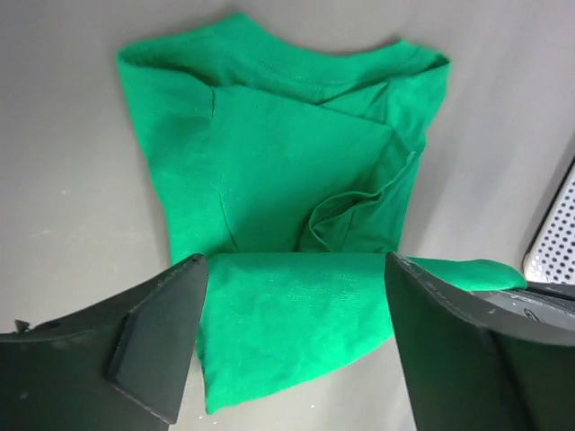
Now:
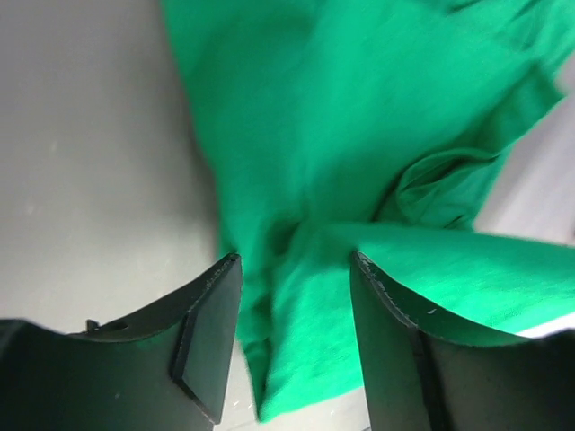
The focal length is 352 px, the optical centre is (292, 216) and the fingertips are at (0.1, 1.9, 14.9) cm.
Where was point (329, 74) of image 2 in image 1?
[233, 145]
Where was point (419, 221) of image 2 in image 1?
[340, 250]
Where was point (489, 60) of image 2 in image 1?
[358, 131]
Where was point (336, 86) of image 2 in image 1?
[241, 152]
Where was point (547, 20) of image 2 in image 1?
[391, 105]
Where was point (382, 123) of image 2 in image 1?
[283, 175]
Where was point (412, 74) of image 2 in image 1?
[298, 143]
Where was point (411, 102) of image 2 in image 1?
[306, 162]
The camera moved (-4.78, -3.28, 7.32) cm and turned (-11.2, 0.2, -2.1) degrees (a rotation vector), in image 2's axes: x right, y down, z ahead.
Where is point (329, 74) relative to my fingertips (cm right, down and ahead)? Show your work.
Match in image 1: (233, 145)
Lens distortion: small
With the camera's turn undone = (233, 145) rotated by (11.2, -0.2, 2.1) degrees = (232, 67)
Disparity in x = 232 − 329 = -97 px
Pixels from centre = 232 − 292 = -60 px
Depth = (focal length × move right − pixels from centre × move ahead) / disparity = (352 × (-4.78) − (-60) × 7.32) / (-97) = (-1682.56 − (-439.2)) / (-97) = -1243.36 / (-97) = 12.8 cm
Right of the camera = (x − centre x) × depth / focal length = (329 − 292) × 12.8 / 352 = 1.3 cm
Down from the camera = (y − centre y) × depth / focal length = (74 − 216) × 12.8 / 352 = -5.2 cm
From the fingertips = (right, down, depth) − fingertips = (1.3, -5.2, 12.8) − (0.1, 1.9, 14.9) = (1.2, -7.1, -2.1) cm
Between the fingers? no
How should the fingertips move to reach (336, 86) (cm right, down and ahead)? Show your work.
Match in image 1: (241, 152)
Lens distortion: small
With the camera's turn undone = (241, 152) rotated by (11.2, -0.2, 2.1) degrees = (241, 75)
Disparity in x = 241 − 336 = -95 px
Pixels from centre = 241 − 292 = -51 px
Depth = (focal length × move right − pixels from centre × move ahead) / disparity = (352 × (-4.78) − (-51) × 7.32) / (-95) = (-1682.56 − (-373.32)) / (-95) = -1309.24 / (-95) = 13.8 cm
Right of the camera = (x − centre x) × depth / focal length = (336 − 292) × 13.8 / 352 = 1.7 cm
Down from the camera = (y − centre y) × depth / focal length = (86 − 216) × 13.8 / 352 = -5.1 cm
From the fingertips = (right, down, depth) − fingertips = (1.7, -5.1, 13.8) − (0.1, 1.9, 14.9) = (1.6, -7.0, -1.1) cm
Between the fingers? no
